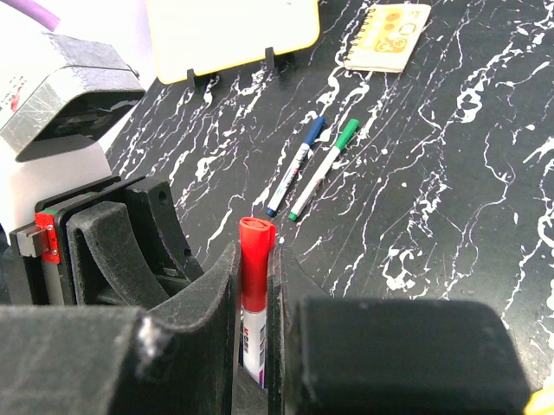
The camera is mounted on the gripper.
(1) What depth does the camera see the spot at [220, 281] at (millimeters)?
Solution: 94 millimeters
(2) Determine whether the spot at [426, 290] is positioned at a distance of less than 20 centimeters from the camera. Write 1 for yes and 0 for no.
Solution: 0
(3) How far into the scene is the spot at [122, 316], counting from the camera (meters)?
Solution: 0.032 meters
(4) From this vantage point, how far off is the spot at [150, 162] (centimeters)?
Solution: 56.5 centimeters
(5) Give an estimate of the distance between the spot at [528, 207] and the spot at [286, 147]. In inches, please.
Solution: 10.6 inches
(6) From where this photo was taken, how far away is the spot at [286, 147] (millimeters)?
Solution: 445 millimeters
